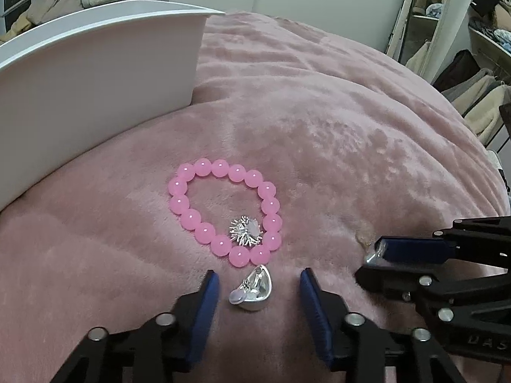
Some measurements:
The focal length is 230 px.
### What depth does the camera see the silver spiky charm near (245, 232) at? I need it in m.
0.136m

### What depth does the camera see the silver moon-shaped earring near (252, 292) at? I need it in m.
0.115m

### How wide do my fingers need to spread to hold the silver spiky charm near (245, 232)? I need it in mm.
20mm

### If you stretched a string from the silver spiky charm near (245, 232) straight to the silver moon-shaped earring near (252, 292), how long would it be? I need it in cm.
3.7cm

